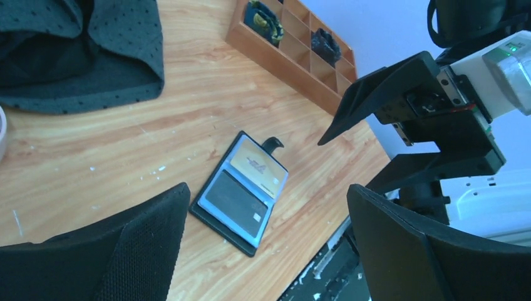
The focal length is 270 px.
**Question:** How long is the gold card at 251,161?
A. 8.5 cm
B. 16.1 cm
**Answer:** A

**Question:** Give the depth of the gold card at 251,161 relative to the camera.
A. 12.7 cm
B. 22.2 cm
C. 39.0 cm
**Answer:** C

